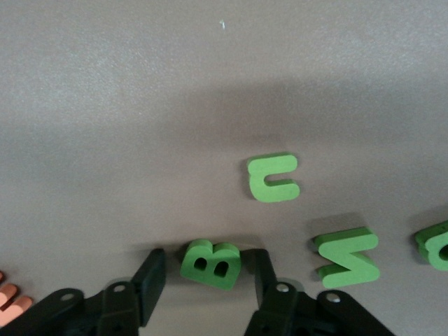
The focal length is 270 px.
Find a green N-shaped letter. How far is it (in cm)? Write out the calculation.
Position in the image: (352, 269)
Edges: (343, 231), (352, 283)
Apparent span = sqrt((352 - 343)**2 + (283 - 231)**2) = 53 px
Real span ~ 3.0 cm
Depth = focal length * real span / apparent span = 270 * 3.0 / 53 = 15.3 cm
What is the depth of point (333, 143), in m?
0.14
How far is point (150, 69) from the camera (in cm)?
12.9
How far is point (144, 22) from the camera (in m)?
0.12
